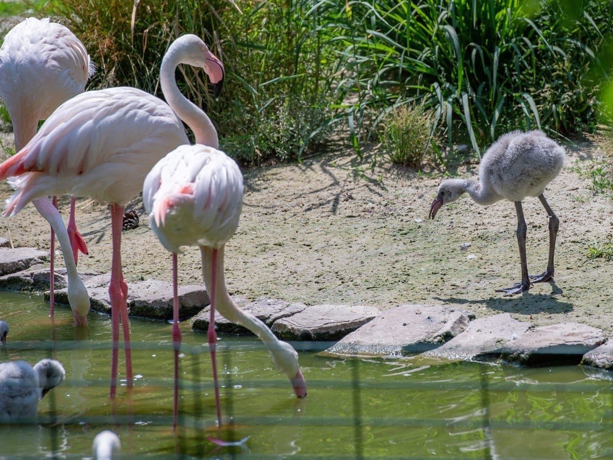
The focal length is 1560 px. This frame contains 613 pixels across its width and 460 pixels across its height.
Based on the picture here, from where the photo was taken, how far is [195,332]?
10.6 metres

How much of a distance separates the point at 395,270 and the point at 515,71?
5.02 meters

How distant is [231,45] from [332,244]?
494 centimetres

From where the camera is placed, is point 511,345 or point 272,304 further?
point 272,304

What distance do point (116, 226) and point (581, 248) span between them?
4036mm

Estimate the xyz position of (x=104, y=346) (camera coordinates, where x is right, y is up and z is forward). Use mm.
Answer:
(-869, -504, 6736)

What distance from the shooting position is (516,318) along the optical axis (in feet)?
31.2

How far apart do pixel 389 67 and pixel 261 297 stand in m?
5.56

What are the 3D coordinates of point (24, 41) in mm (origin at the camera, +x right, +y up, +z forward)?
(-2179, 1453, 12070)

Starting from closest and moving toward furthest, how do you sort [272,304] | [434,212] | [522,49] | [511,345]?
[511,345] → [272,304] → [434,212] → [522,49]

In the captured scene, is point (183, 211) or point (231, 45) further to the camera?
point (231, 45)

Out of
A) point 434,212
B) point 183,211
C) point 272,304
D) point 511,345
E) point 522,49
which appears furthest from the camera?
point 522,49

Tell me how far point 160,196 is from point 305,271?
16.6 feet

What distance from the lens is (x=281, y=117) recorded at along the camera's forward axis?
54.9 ft

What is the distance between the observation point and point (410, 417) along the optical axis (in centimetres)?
736

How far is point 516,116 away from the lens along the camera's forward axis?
606 inches

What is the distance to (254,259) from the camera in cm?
1273

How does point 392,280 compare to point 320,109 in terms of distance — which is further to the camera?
point 320,109

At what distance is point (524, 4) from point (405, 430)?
455cm

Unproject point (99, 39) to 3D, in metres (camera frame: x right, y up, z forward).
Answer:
(-2.20, 2.01, 16.55)

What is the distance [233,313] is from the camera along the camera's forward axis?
8185mm

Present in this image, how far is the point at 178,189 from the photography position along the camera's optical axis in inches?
276

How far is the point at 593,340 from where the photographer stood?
8.30 m
